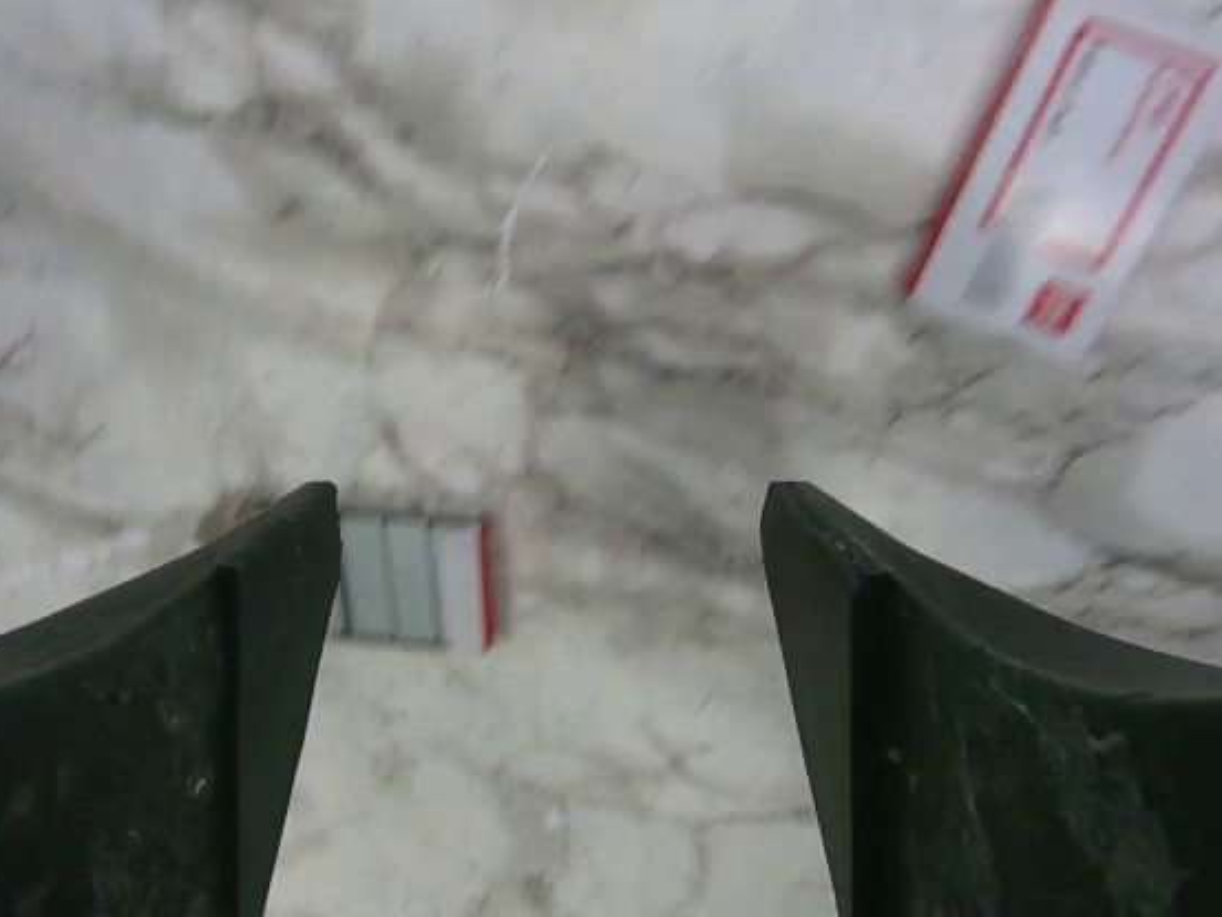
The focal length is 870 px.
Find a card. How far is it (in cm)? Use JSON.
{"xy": [1086, 155], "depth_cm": 17.4}
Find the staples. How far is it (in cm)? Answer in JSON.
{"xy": [412, 582], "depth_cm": 23.7}
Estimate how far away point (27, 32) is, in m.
0.22
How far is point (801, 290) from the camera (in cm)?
20.2
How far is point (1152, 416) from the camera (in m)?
0.20
